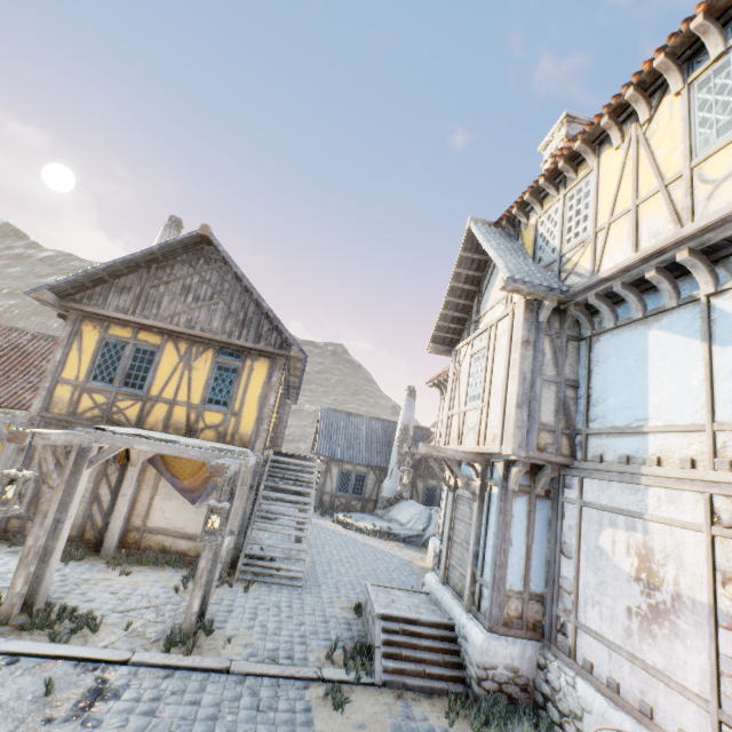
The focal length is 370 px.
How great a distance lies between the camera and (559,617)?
607 cm

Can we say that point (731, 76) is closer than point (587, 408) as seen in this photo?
Yes

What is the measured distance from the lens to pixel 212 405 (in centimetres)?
1036

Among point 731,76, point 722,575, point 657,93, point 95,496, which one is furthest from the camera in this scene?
point 95,496

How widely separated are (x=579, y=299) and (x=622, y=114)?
10.5 feet

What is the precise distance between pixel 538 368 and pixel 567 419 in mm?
1033

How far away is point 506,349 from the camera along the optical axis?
24.2ft

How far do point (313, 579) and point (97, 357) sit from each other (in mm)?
8501

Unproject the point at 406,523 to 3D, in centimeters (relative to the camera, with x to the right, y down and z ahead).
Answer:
(202, 781, 1817)

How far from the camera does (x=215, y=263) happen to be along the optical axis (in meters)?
10.9

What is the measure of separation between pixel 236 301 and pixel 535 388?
8.41m

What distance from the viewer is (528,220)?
345 inches

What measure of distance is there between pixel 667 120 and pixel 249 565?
12.7 m

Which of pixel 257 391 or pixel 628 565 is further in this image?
pixel 257 391

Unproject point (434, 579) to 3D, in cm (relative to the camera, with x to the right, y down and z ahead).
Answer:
(163, 510, 876)

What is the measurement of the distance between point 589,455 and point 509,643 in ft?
11.2

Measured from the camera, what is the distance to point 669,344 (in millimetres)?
5262

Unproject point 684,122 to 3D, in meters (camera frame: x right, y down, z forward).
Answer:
(4.44, -3.39, 5.10)

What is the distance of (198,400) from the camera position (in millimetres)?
10312

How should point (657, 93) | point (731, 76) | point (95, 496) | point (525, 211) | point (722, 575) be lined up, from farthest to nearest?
point (95, 496) → point (525, 211) → point (657, 93) → point (731, 76) → point (722, 575)

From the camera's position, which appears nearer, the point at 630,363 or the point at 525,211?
the point at 630,363

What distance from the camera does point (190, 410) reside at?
33.5ft

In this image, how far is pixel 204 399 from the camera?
10.3 m
